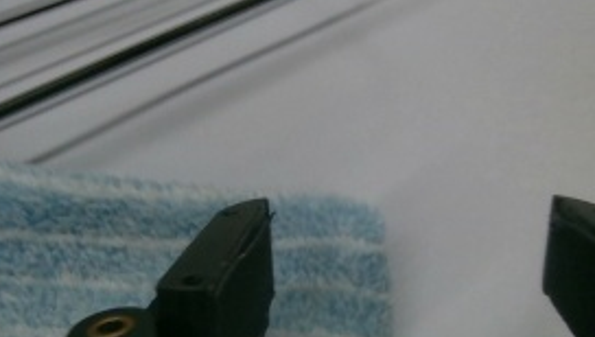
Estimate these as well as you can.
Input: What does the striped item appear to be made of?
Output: It seems to be made of a soft, fuzzy fabric.
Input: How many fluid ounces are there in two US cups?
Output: There are 16 US fluid ounces in two US cups.
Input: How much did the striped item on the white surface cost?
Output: The photo can't show what it cost, so I can't tell.
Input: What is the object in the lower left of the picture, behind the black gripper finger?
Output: A striped cloth or towel
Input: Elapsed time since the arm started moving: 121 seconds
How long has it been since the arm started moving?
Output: 121 seconds
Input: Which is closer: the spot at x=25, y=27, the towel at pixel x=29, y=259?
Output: The towel at pixel x=29, y=259.
